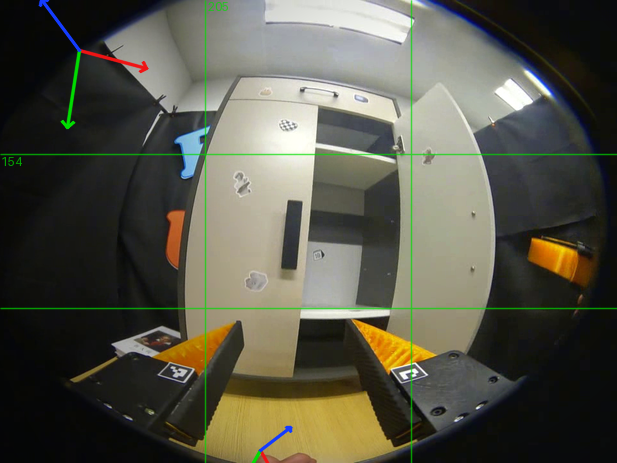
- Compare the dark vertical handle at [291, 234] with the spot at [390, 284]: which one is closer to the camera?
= dark vertical handle at [291, 234]
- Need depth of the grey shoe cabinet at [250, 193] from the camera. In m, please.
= 0.390
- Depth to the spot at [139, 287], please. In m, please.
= 0.626
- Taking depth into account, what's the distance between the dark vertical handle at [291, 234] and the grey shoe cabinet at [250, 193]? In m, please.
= 0.127
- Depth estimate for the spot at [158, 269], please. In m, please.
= 0.673
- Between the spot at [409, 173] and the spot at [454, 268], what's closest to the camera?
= spot at [454, 268]
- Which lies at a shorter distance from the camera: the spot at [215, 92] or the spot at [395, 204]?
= spot at [395, 204]
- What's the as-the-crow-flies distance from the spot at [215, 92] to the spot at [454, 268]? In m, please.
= 2.011
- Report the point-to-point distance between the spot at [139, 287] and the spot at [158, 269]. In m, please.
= 0.146
